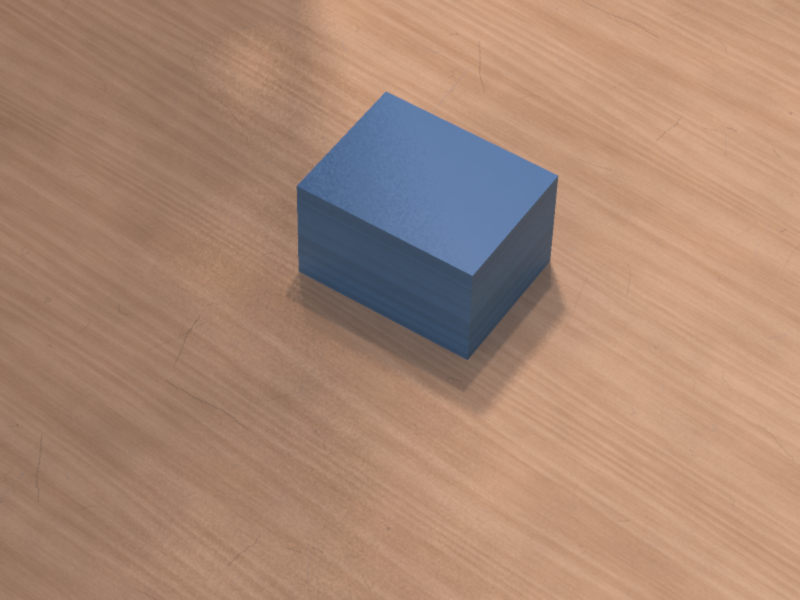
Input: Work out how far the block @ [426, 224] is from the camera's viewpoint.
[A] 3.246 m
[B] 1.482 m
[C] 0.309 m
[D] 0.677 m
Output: D
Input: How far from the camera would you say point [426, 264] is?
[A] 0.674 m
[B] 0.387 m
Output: A
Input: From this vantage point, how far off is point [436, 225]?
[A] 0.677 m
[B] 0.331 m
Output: A
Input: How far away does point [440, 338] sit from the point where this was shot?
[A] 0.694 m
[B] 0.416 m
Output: A
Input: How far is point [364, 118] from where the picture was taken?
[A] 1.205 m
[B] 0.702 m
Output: B
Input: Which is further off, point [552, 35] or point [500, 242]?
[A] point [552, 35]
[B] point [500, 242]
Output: A
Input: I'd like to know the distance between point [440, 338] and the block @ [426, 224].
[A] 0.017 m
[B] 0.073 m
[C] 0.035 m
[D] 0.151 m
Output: C
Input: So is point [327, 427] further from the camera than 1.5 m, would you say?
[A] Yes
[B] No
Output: B
